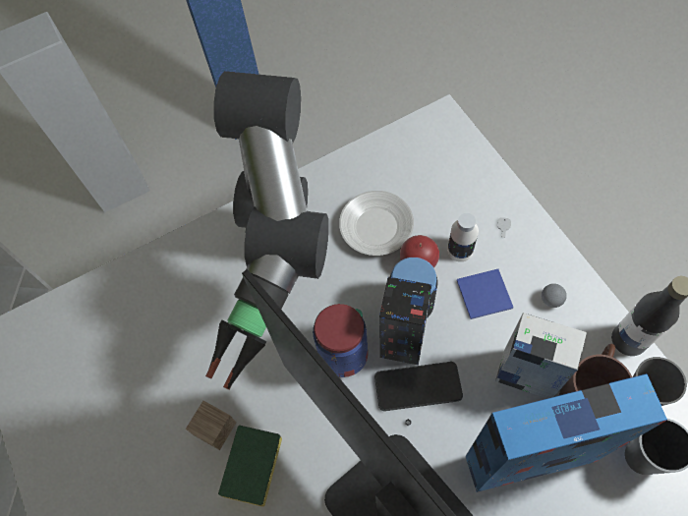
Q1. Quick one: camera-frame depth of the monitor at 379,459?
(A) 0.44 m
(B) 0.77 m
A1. (B) 0.77 m

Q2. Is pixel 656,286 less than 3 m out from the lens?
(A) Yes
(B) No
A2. (A) Yes

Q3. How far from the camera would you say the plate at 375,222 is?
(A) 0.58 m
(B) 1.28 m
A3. (B) 1.28 m

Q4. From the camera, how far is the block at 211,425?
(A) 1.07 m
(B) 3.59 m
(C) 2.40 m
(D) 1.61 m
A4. (A) 1.07 m

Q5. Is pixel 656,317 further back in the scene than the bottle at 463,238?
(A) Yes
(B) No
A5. (B) No

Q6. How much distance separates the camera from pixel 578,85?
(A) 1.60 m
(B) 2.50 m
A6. (B) 2.50 m

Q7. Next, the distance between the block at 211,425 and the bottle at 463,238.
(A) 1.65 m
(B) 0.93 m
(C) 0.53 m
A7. (C) 0.53 m

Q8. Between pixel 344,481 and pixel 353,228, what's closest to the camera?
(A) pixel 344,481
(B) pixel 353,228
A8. (A) pixel 344,481

